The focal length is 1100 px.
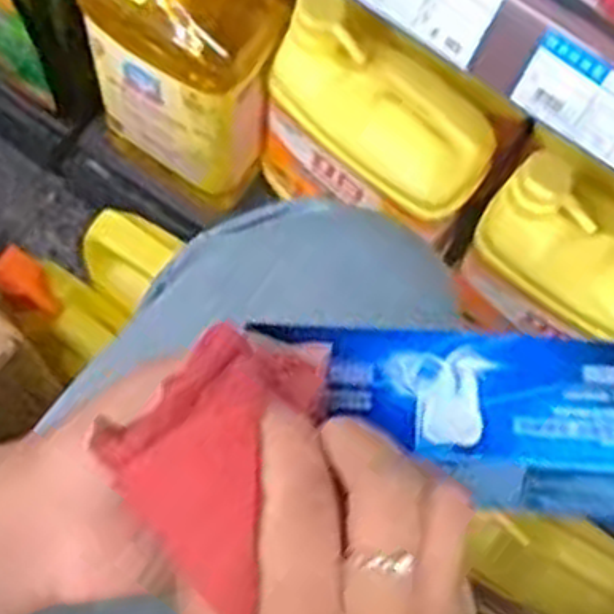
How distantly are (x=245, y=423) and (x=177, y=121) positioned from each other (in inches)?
17.90

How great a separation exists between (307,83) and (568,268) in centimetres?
19.2

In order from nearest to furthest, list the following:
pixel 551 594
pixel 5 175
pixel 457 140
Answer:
1. pixel 457 140
2. pixel 551 594
3. pixel 5 175

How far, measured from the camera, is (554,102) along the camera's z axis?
1.563ft

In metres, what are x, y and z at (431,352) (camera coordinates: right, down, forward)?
(0.042, 0.015, 0.369)

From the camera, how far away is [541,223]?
660 millimetres

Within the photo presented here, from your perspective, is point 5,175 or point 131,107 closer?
point 131,107

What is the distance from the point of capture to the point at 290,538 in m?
0.298

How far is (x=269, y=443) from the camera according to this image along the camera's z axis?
0.308 metres

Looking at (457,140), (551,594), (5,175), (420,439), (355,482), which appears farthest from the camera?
(5,175)

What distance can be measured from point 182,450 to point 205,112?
443mm

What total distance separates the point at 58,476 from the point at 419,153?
376 millimetres

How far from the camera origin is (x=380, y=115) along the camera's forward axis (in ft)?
2.159

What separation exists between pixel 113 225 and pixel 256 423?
0.484m

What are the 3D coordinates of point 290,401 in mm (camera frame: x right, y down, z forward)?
(-5, 28, 319)

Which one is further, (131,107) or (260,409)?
(131,107)

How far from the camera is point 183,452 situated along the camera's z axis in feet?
0.993

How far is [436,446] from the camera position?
0.348 metres

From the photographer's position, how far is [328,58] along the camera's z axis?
0.669m

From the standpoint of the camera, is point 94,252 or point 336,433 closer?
point 336,433

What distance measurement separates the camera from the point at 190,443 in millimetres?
303

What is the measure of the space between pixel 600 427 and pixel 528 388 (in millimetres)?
26

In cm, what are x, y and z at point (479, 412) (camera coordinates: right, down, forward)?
(5.6, 3.4, 35.5)
